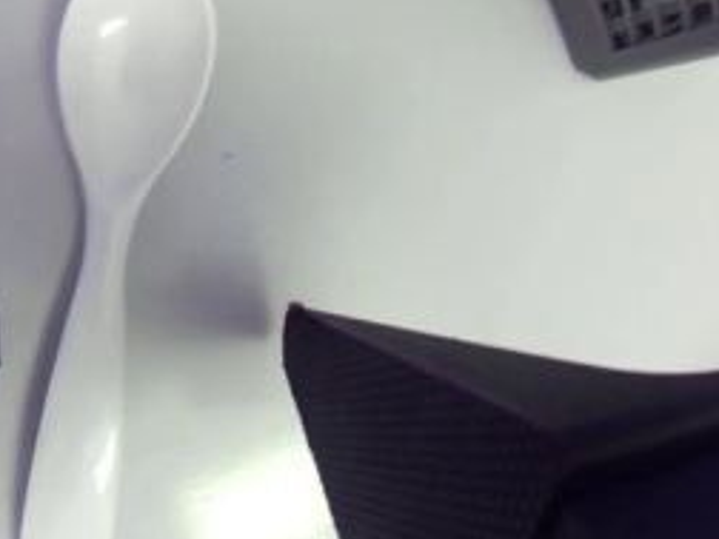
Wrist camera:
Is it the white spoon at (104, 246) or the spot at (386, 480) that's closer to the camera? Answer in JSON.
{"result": "spot at (386, 480)"}
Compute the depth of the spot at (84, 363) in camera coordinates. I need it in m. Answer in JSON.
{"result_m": 0.111}
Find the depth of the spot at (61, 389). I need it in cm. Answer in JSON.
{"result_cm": 11.0}
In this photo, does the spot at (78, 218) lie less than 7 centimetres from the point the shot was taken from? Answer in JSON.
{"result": false}
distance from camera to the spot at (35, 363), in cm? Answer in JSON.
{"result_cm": 10.8}
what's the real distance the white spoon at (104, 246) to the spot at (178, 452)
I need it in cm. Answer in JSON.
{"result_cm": 4.3}
